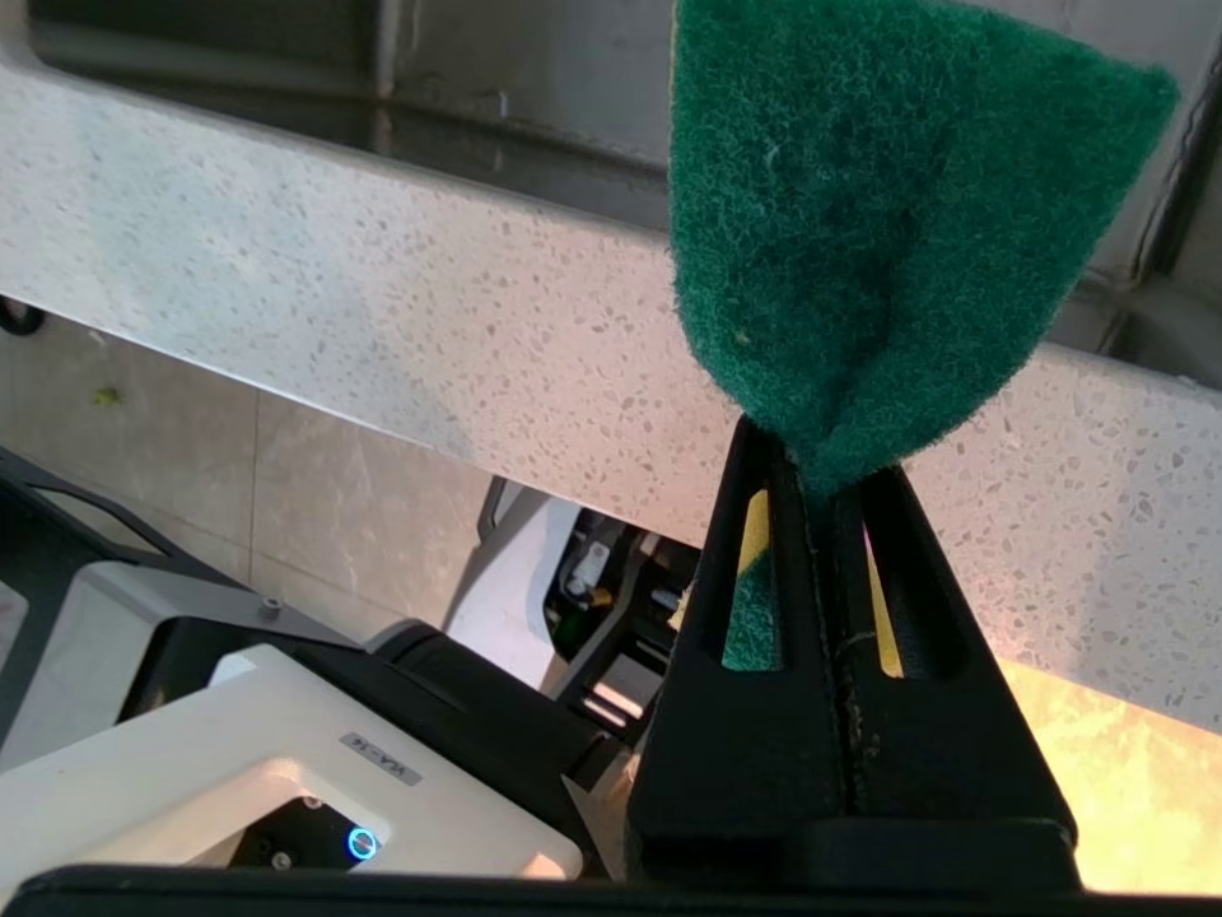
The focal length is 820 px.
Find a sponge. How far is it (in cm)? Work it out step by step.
Pixel: (882, 217)
Edges: (671, 248), (1095, 248)
Size in pixels = 1095 - 671 = 424 px
Physical size ≈ 5.1 cm
Distance = focal length * physical size / size in pixels = 820 * 5.1 / 424 = 9.9 cm
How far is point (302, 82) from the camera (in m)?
0.476
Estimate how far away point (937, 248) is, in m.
0.100
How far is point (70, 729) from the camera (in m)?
0.403
